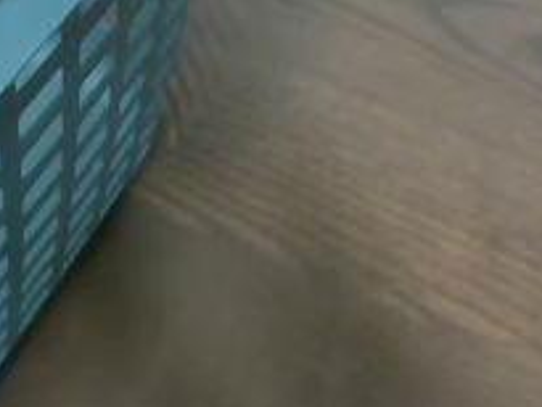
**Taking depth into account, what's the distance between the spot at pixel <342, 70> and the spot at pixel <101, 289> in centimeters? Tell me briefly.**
Just about 22.9 centimeters.

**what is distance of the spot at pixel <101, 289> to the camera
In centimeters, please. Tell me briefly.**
It's about 46.7 centimeters away.

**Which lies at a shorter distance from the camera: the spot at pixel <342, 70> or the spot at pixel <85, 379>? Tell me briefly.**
The spot at pixel <85, 379> is the nearer one.

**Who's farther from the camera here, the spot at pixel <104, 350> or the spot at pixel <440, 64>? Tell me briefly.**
Farther: the spot at pixel <440, 64>

